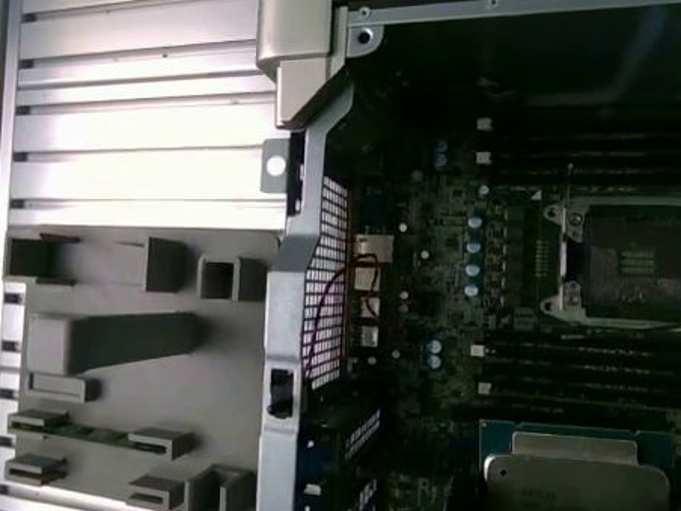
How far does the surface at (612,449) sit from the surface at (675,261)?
The surface at (675,261) and the surface at (612,449) sit about 17.4 centimetres from each other.
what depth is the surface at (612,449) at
The camera is separated from the surface at (612,449) by 15.9 centimetres.
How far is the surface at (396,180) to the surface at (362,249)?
Taking depth into account, the surface at (396,180) and the surface at (362,249) are 4.9 centimetres apart.
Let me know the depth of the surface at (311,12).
The distance between the lens and the surface at (311,12) is 22.1 centimetres.
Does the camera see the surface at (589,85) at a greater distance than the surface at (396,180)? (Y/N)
N
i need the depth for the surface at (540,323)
The surface at (540,323) sits 31.2 centimetres from the camera.
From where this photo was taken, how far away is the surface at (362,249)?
The surface at (362,249) lies at roughly 31.6 centimetres from the camera.
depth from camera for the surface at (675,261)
The distance from the camera to the surface at (675,261) is 29.7 centimetres.
